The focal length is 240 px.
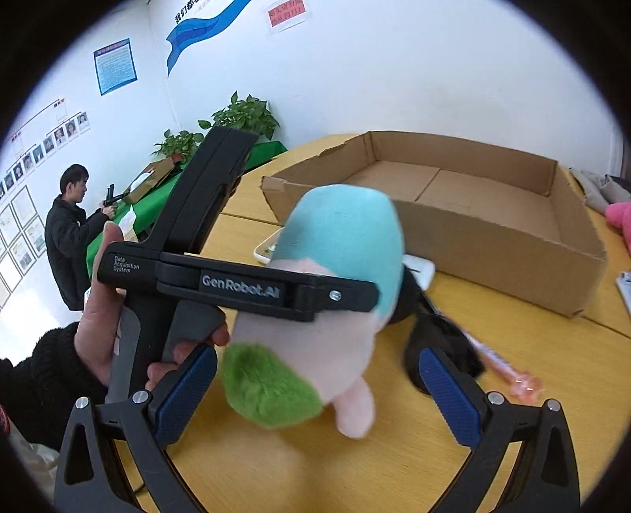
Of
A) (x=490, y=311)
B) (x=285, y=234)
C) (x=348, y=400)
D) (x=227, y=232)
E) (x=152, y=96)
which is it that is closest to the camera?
(x=348, y=400)

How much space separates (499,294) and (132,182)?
66.35 inches

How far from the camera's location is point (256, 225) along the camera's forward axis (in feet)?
1.37

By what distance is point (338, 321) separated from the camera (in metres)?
0.13

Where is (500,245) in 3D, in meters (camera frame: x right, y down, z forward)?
(0.157, -0.024, 0.164)

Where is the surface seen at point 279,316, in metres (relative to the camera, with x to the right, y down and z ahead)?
(-0.016, 0.018, 0.100)

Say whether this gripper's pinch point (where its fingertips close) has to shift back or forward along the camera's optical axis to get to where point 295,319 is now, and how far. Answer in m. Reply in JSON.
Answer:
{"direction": "back", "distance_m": 0.030}

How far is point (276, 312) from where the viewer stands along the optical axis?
0.327 feet

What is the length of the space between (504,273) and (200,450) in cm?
31.1

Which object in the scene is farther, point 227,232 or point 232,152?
point 227,232

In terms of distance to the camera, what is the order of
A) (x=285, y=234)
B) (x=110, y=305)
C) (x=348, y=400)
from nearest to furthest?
(x=110, y=305)
(x=348, y=400)
(x=285, y=234)

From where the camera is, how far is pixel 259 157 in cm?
121.7

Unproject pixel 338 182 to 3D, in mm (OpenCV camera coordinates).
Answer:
(43, -185, 470)

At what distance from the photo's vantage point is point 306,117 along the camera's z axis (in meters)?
1.05

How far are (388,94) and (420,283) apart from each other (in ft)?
3.03

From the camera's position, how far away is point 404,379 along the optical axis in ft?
0.55

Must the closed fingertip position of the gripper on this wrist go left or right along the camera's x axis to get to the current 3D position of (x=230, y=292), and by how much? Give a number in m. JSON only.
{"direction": "left", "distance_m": 0.038}

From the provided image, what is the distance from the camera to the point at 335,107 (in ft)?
3.05

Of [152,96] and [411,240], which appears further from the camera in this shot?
[152,96]

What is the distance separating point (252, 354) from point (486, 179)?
0.53 metres

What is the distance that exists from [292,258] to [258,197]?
423 mm

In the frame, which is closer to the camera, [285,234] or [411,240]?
[285,234]

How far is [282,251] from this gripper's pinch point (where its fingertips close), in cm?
5.9

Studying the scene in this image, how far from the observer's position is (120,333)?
103 mm

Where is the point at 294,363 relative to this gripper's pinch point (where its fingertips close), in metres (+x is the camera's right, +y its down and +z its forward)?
(-0.013, 0.009, -0.012)

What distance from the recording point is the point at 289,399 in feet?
0.35

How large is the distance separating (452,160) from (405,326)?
1.357ft
